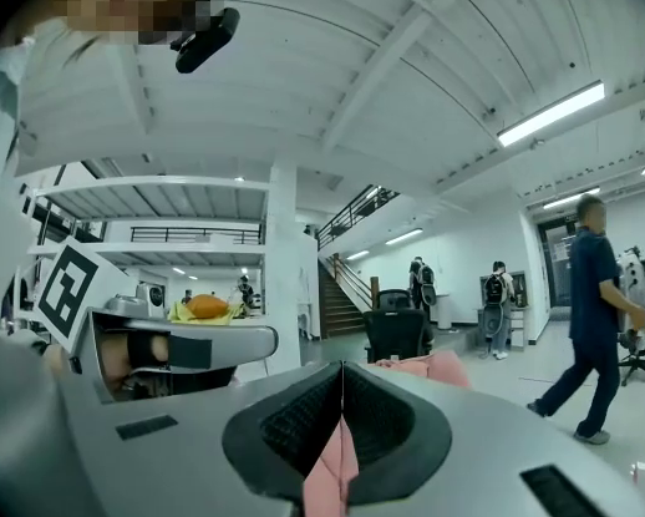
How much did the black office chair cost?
I can't tell the chair's price from the photo.
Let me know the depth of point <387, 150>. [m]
About 2.16 m from the camera.
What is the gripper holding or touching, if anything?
It is touching a piece of pink, cloth-like material between its jaws.
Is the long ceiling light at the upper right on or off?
On
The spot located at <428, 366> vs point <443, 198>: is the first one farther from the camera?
Nope
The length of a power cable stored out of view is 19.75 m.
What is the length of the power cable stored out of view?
19.75 m
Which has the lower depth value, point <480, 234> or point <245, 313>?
Point <245, 313> is in front.
